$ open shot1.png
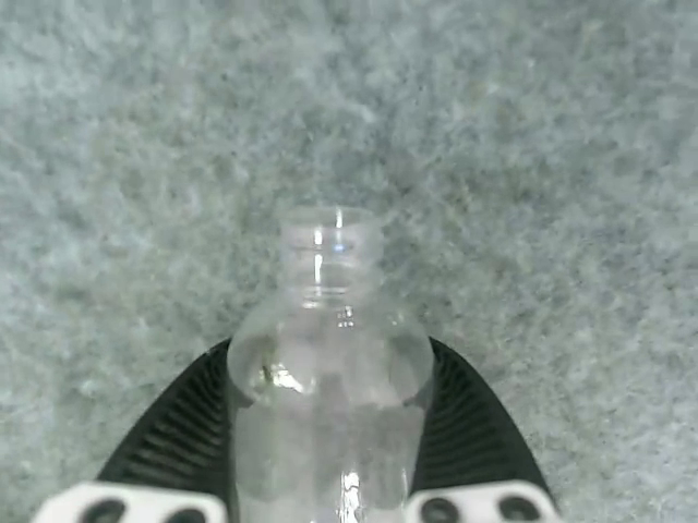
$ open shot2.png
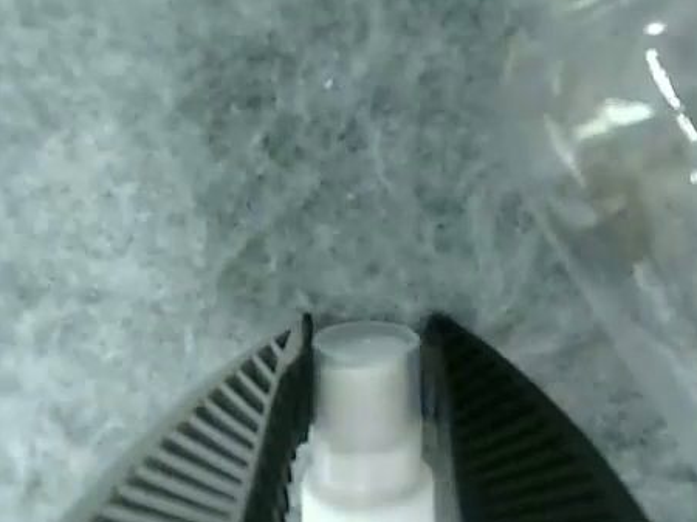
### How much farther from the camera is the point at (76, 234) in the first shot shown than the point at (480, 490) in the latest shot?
0.023m

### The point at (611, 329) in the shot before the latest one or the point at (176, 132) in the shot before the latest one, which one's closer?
the point at (176, 132) in the shot before the latest one

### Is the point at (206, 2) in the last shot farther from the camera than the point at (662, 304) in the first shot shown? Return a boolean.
false

